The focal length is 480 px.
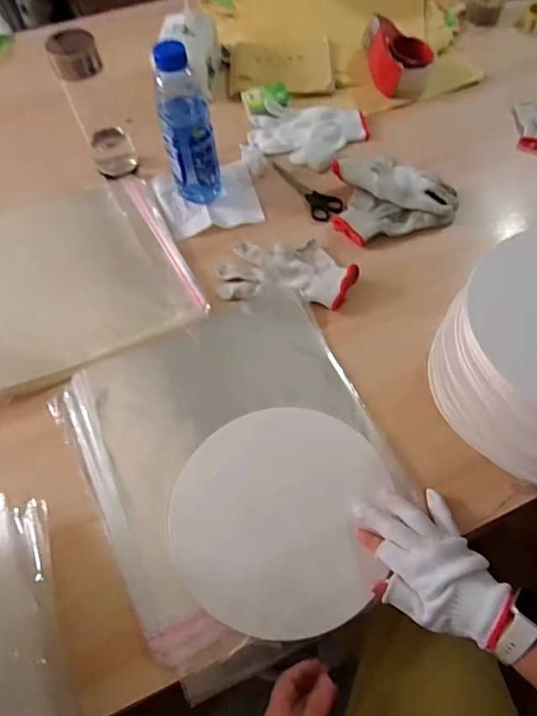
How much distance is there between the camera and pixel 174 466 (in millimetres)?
531

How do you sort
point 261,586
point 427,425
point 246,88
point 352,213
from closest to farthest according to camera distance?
point 261,586 < point 427,425 < point 352,213 < point 246,88

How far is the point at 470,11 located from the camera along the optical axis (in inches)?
39.45

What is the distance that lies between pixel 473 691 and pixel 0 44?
129.7 centimetres

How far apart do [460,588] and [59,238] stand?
731 millimetres

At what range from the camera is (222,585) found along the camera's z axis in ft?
1.548

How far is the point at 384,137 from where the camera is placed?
0.830 metres

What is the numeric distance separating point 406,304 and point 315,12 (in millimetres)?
721

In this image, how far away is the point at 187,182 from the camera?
2.400ft

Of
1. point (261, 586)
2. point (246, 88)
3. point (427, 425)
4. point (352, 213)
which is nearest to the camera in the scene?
point (261, 586)

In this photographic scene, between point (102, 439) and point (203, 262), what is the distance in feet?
0.926

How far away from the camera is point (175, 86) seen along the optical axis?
0.644 meters

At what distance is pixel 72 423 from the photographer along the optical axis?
57.8cm

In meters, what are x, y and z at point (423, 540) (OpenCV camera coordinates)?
(0.151, 0.179, 0.444)

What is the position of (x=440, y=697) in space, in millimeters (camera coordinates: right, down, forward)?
(175, 345, 448)

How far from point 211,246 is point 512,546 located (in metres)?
0.949

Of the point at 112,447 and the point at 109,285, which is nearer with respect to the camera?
the point at 112,447

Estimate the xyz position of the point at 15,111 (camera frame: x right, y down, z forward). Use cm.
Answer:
(-44.8, -43.4, 91.5)

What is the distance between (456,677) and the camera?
45.7 cm

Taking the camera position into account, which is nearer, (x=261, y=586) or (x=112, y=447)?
(x=261, y=586)

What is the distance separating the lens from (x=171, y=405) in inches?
22.68

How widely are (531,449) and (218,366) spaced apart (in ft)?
1.198

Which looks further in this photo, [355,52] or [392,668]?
[355,52]
